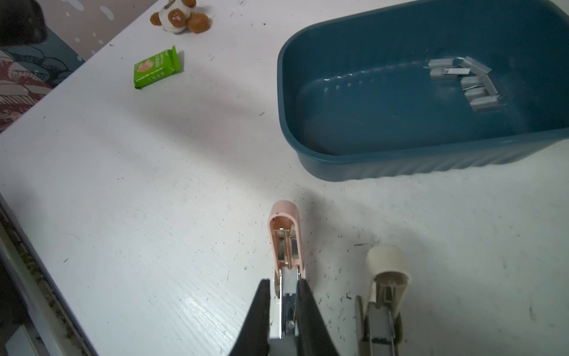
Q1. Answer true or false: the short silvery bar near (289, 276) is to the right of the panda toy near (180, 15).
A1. True.

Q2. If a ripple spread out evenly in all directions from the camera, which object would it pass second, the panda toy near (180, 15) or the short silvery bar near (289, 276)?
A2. The panda toy.

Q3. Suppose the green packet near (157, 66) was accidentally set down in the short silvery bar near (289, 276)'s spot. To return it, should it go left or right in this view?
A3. Left.

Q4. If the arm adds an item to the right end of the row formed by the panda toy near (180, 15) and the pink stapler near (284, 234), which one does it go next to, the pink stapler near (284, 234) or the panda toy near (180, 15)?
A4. The pink stapler.

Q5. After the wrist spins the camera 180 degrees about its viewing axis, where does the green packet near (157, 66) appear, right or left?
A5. Right.

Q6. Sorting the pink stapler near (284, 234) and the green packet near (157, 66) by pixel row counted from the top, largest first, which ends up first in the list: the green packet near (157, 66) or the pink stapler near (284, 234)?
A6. The pink stapler.

